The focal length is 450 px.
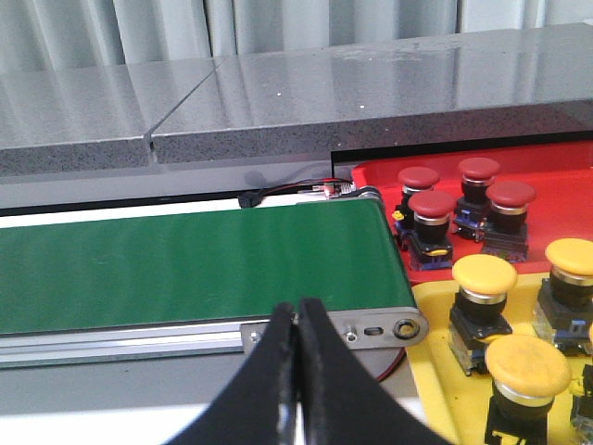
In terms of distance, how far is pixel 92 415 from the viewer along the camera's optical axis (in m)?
0.314

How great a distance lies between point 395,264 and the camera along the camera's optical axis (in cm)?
31.5

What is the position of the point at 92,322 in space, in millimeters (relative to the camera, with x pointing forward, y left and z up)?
(294, 133, -70)

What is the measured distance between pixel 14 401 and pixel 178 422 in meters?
0.128

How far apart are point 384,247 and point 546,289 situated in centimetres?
11.4

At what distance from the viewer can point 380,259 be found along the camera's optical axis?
1.056 feet

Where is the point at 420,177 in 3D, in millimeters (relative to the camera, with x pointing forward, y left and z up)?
(421, -112, 33)

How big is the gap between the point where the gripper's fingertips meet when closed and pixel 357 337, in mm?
170

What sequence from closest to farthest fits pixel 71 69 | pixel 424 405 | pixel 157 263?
pixel 424 405
pixel 157 263
pixel 71 69

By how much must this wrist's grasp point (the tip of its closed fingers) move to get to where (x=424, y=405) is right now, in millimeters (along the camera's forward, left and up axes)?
(149, -72, -80)

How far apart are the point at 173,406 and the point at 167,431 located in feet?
0.063

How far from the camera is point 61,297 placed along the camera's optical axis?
32.2 cm

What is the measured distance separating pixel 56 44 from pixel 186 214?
939 mm

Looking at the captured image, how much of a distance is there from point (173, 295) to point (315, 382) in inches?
9.79

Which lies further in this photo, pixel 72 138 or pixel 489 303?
pixel 72 138

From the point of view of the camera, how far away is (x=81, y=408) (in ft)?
1.051

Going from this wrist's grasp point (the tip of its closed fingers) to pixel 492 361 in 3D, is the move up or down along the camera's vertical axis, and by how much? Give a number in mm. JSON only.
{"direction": "down", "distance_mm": 41}

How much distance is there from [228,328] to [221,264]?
0.218 feet

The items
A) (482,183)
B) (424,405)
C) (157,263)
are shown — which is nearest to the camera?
(424,405)

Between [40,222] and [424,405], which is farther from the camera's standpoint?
[40,222]

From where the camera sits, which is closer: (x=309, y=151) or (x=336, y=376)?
(x=336, y=376)

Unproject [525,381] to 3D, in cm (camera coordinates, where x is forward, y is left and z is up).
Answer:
(21.1, -10.4, -7.8)

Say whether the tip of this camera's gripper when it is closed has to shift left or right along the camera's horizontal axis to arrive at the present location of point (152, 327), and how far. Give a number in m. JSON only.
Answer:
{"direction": "left", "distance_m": 0.093}

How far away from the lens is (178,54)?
111.5cm

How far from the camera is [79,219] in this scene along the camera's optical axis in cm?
59.7

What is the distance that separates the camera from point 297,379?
90 mm

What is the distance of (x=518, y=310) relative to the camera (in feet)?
1.124
